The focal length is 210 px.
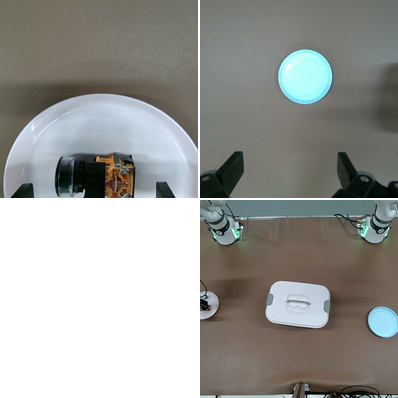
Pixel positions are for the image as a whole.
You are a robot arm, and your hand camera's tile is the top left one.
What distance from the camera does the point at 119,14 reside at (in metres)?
0.182

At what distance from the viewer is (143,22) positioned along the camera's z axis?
181 mm

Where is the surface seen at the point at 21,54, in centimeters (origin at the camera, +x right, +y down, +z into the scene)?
(-7.0, -4.0, 19.4)

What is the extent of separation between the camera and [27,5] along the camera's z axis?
189mm

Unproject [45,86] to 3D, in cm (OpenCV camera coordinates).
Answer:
(-4.9, -1.1, 19.6)

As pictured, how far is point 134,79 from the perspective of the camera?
18.7 centimetres

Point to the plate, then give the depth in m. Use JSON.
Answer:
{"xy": [96, 115], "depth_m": 0.187}

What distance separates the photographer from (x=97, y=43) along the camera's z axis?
0.187 metres

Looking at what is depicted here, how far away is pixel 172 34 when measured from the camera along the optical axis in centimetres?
17.9

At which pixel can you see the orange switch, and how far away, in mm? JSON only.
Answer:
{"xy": [96, 178], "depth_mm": 169}

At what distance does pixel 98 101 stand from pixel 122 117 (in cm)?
2.6

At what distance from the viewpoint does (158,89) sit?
7.31 inches

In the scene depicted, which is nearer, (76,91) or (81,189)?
(81,189)

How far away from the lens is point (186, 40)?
179 mm

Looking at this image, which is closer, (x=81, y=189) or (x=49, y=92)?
(x=81, y=189)

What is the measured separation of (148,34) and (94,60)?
0.052 metres

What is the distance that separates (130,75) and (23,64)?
3.88 inches

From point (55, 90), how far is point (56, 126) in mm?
34
